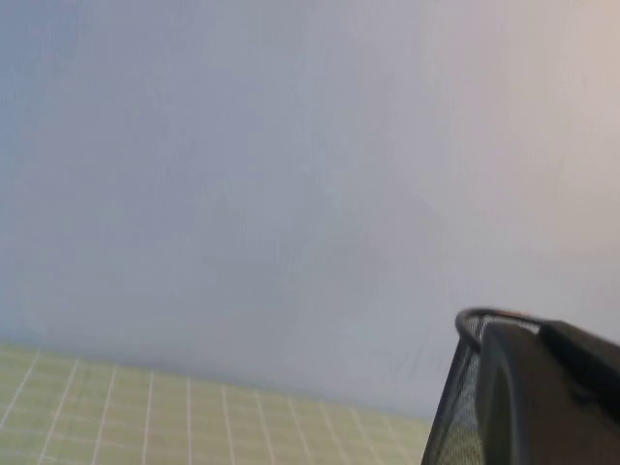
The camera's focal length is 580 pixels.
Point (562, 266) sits 86.0 cm from the camera.
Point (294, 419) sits 76.4 cm from the camera.
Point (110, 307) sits 75.2 cm from the camera.
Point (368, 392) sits 86.4 cm from the camera.
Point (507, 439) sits 6.7 cm from the camera.
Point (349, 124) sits 74.5 cm from the camera.
